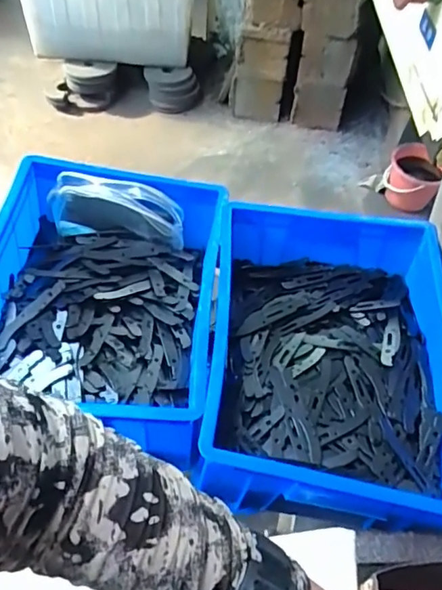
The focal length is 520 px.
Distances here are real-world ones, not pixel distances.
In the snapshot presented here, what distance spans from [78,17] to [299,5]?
97.7 centimetres

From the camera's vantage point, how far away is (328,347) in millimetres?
692

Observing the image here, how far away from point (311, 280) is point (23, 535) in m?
0.577

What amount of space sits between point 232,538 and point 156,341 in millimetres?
430

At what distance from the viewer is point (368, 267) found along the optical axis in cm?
79.6

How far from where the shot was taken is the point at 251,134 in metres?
2.175

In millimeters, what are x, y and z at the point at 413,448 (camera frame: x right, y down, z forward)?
(220, 176, 585)

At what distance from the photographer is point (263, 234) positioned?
794mm

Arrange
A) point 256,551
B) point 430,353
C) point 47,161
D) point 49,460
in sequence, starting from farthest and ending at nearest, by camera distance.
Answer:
point 47,161, point 430,353, point 256,551, point 49,460

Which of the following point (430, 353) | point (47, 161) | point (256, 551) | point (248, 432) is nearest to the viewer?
point (256, 551)

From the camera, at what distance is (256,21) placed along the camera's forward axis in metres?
2.120

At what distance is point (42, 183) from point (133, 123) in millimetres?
1510

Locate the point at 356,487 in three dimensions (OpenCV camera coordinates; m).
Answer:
(0.132, 0.187, 0.496)

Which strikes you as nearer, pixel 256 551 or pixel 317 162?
pixel 256 551

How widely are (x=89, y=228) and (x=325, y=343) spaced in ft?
1.284

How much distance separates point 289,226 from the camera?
786 millimetres

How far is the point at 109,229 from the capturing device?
0.790 m

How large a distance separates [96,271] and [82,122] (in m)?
1.622

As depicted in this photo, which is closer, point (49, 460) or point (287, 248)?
point (49, 460)

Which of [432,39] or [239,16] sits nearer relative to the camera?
[432,39]

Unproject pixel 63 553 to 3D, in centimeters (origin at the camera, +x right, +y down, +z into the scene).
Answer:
(-8.1, 13.4, 26.4)

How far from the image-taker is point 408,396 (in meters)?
0.623

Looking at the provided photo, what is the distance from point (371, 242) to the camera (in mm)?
776
